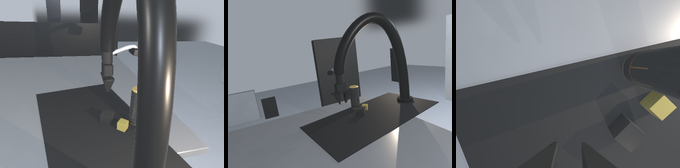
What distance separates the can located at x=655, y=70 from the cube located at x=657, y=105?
In the real scene, the can located at x=655, y=70 and the cube located at x=657, y=105 are separated by 92 mm, point to point.
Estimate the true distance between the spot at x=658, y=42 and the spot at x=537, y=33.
The distance from the spot at x=658, y=42 to the spot at x=537, y=33 is 196 mm.
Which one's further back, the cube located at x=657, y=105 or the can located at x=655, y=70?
Ranking the cube located at x=657, y=105 and the can located at x=655, y=70 by depth, the farther comes out as the cube.
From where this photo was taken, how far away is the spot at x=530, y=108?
The camera is separated from the spot at x=530, y=108 by 230 mm.
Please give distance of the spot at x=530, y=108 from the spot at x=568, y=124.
Measured in 3D, the distance from the spot at x=530, y=108 to the spot at x=568, y=124 is 74 mm.
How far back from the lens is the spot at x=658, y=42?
The camera's distance to the spot at x=658, y=42 comes out to 210 mm.
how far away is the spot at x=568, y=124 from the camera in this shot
In camera coordinates, the spot at x=568, y=124 has a depth of 233 mm.
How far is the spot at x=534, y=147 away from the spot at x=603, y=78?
The segment joining the spot at x=534, y=147 and the spot at x=603, y=78 has a length of 178 mm.
